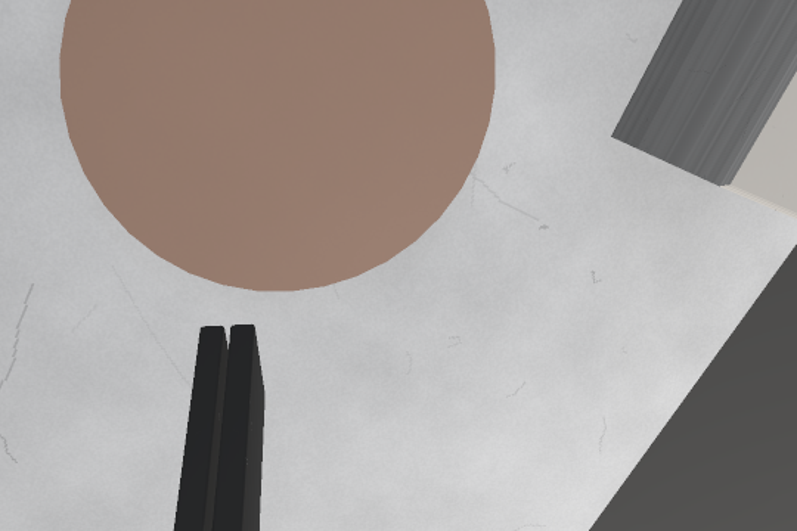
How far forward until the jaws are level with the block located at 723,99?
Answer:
5.9 centimeters or so.
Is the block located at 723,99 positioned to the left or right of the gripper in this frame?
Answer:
From what I can see, right.
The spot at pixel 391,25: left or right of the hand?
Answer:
Right!
